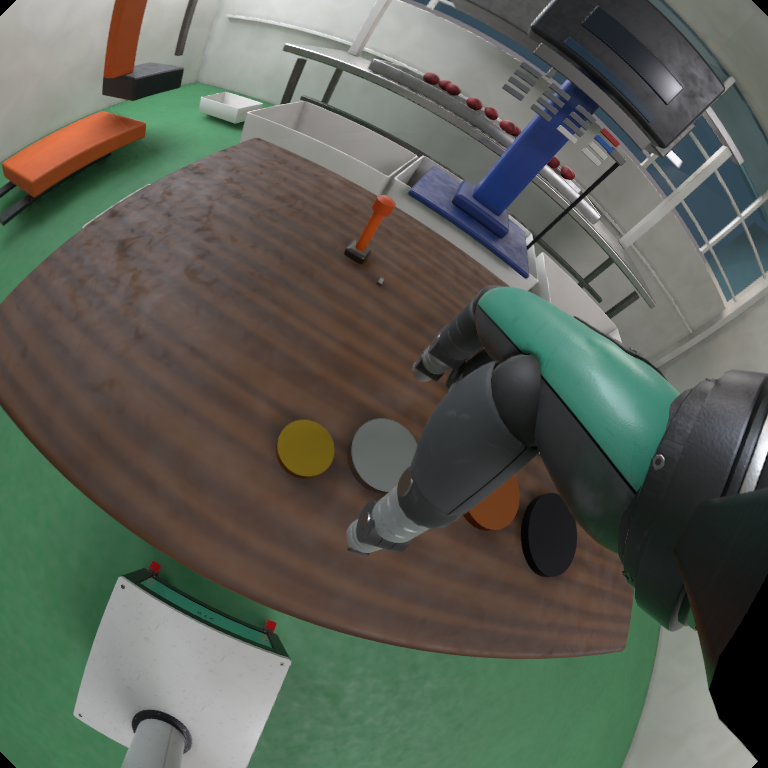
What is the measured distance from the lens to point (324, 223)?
0.48 metres

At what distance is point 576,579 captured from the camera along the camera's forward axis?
383 mm

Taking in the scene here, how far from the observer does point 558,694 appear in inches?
39.46

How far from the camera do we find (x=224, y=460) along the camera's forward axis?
265 mm

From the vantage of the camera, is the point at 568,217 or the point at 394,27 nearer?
the point at 394,27

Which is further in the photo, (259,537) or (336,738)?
(336,738)

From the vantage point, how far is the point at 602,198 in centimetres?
226.5

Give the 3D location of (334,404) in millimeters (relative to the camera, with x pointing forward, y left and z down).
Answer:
(343, 54, 22)

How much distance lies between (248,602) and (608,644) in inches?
38.94

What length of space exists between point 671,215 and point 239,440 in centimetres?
392.7

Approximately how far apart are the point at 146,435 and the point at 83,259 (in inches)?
10.52

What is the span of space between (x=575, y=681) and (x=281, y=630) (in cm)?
180.7

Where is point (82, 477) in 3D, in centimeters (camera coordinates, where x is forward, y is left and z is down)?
(18.9, 27.2, 8.4)

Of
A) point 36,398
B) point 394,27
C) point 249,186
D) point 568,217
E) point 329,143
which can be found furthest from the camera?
point 568,217

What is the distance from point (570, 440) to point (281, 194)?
569 millimetres

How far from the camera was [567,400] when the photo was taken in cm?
7.3

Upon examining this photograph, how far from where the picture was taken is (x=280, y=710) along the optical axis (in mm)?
632

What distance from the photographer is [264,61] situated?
6.570ft

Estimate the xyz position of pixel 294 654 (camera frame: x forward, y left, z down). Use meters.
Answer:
(0.768, 0.297, 0.897)

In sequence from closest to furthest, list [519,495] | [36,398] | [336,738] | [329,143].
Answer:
[36,398], [519,495], [336,738], [329,143]

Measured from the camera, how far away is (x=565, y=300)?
1.35m

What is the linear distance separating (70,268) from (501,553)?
2.173 ft

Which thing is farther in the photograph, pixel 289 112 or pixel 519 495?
pixel 289 112
